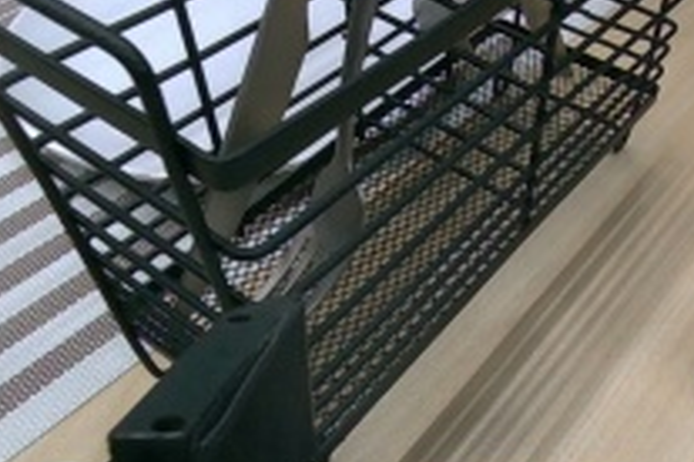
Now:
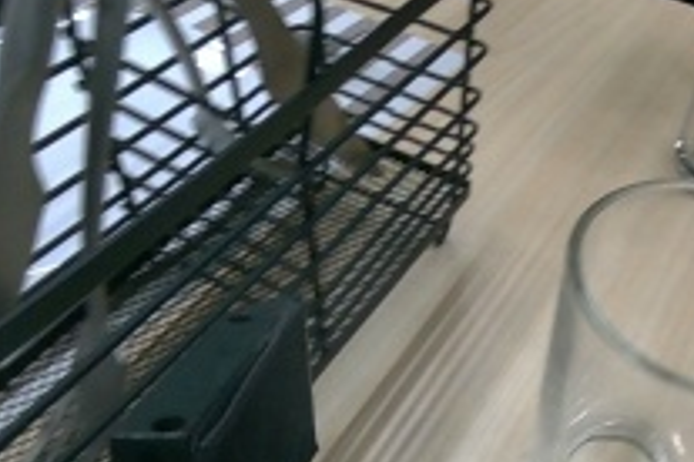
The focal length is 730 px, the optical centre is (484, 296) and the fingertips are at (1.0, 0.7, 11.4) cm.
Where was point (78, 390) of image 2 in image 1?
[322, 220]
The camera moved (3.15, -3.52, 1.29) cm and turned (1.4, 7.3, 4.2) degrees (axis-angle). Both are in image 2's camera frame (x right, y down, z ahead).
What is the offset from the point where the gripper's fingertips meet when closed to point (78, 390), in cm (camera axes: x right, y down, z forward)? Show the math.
In image 1: (322, 220)
Lens distortion: small
Without the rotation = (322, 220) rotated by (-1.4, -7.3, -4.2) degrees = (217, 251)
Disparity in x = 217 - 78 = 139 px
Pixels from centre = 217 - 484 = -267 px
Depth = (focal length * move right - pixels from centre * move ahead) / disparity = (730 * 3.15 - (-267) * 1.29) / 139 = (2299.5 - (-344.43)) / 139 = 2643.93 / 139 = 19.0 cm
Right of the camera = (x - centre x) * depth / focal length = (78 - 484) * 19.0 / 730 = -10.6 cm
Down from the camera = (y - centre y) * depth / focal length = (390 - 296) * 19.0 / 730 = 2.4 cm
From the fingertips = (right, down, depth) - fingertips = (-10.6, 2.4, 19.0) - (1.0, 0.7, 11.4) = (-11.6, 1.7, 7.6) cm
Between the fingers? no
